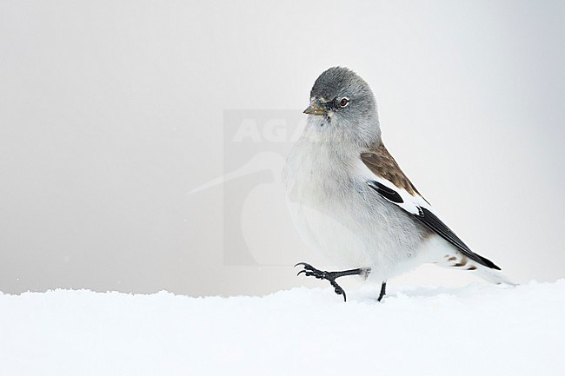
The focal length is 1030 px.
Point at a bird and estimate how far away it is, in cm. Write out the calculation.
Location: (362, 194)
Endpoints: (310, 91), (411, 268)
Apparent span = sqrt((411 - 310)^2 + (268 - 91)^2) = 204 px
Actual span: about 11.6 cm
Depth = focal length * actual span / apparent span = 1030 * 11.6 / 204 = 58.6 cm
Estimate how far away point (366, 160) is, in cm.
59.1
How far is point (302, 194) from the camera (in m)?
0.571
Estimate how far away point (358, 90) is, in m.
0.604
